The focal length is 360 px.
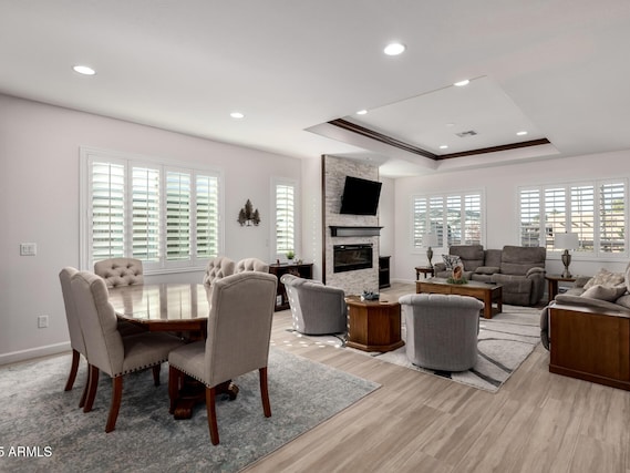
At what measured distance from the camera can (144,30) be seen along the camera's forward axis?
2.50 metres

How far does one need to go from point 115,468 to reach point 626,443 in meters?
2.98

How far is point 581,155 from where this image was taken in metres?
6.27

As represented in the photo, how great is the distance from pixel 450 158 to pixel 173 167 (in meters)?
5.56

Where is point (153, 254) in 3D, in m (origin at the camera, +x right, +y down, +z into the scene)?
(-2.10, 0.23, 4.73)

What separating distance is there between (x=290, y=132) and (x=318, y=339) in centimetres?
276

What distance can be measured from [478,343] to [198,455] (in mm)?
3182

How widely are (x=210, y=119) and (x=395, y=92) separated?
226 cm

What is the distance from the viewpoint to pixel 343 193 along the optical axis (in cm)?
652

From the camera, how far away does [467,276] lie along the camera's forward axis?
251 inches

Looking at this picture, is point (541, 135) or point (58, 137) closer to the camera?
point (58, 137)

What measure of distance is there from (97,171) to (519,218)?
719 centimetres

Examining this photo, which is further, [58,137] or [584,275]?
[584,275]

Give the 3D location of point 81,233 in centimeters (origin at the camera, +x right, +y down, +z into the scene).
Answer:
(-266, -4, 417)

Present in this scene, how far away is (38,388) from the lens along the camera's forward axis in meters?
3.08

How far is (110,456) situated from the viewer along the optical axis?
82.9 inches

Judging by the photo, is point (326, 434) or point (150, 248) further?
point (150, 248)

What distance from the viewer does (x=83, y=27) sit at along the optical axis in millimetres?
2478

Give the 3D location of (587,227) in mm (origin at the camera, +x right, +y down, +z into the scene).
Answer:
(4902, -159, 6236)

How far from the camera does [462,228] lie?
780 cm

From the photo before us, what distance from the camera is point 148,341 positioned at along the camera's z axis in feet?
8.90

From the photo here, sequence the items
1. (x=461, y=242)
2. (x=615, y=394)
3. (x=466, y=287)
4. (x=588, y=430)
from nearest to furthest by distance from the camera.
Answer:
(x=588, y=430) < (x=615, y=394) < (x=466, y=287) < (x=461, y=242)

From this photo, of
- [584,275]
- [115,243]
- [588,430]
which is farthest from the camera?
[584,275]
